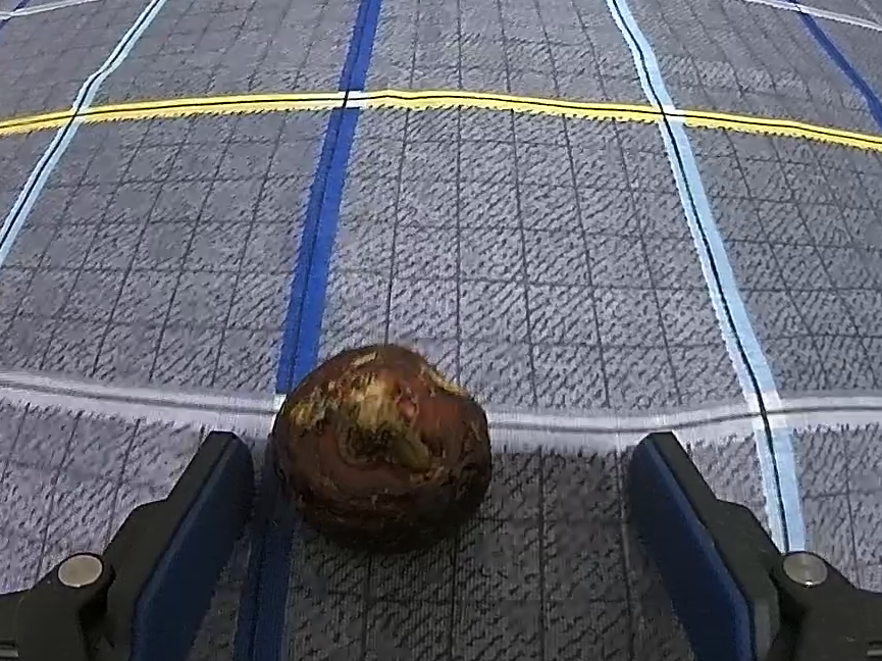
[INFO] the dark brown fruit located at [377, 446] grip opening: 38 millimeters.
